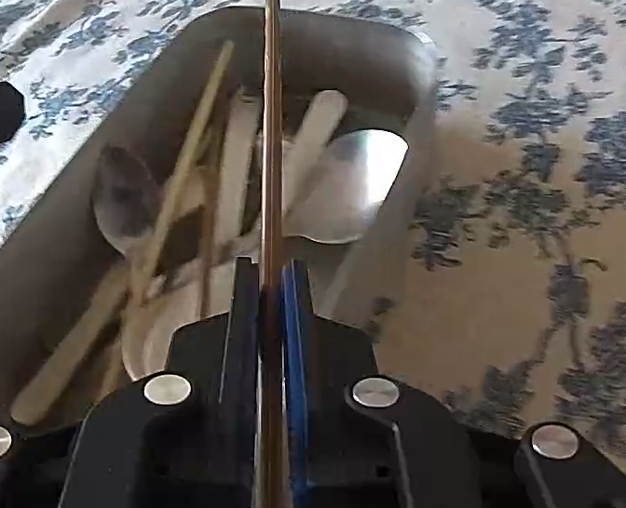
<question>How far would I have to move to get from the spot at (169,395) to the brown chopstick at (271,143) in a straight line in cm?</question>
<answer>They're about 8.9 centimeters apart.</answer>
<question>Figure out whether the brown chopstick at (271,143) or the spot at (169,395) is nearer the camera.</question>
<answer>The spot at (169,395) is closer to the camera.</answer>
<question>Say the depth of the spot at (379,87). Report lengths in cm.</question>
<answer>Estimated at 25.1 centimeters.</answer>
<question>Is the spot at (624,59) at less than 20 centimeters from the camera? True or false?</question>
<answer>false</answer>
